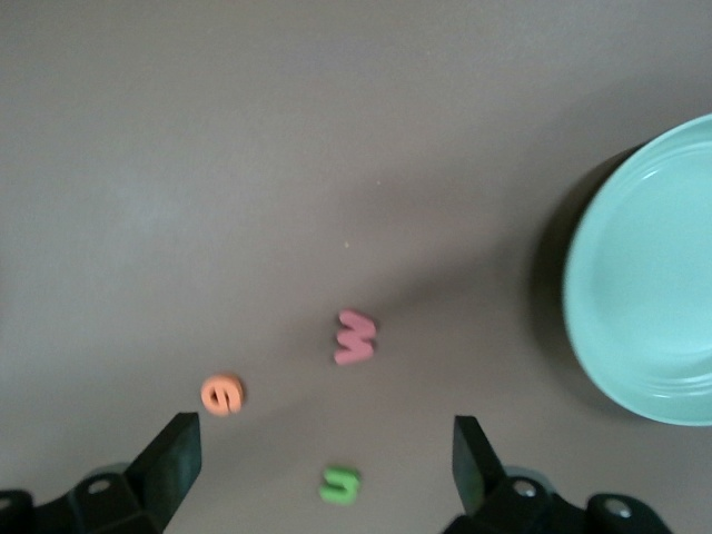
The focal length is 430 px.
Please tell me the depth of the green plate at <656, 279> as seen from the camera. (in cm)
27.9 cm.
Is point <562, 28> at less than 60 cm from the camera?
yes
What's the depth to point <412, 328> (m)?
0.287 m, roughly.
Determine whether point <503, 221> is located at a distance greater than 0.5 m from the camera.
no
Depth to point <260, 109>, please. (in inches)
It's roughly 10.2 in from the lens.
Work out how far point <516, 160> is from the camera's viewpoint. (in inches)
Around 10.6 in.
